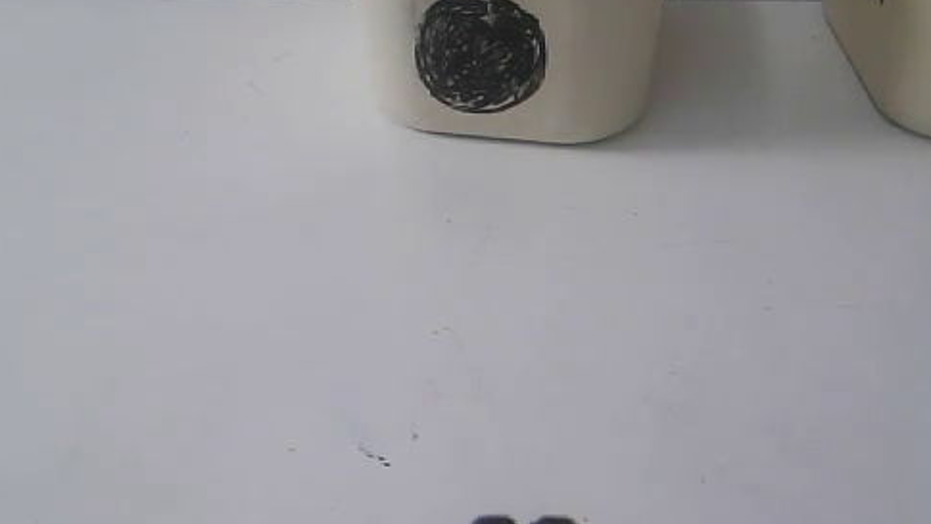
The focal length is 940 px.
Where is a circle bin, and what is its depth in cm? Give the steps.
Pixel: (511, 25)
Edge pixels: (363, 29), (657, 29)
Apparent span = 657 - 363 = 294 px
True span: about 14.8 cm
Depth = focal length * true span / apparent span = 940 * 14.8 / 294 = 47.3 cm
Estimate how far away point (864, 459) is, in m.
0.333
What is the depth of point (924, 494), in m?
0.321
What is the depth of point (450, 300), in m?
0.401
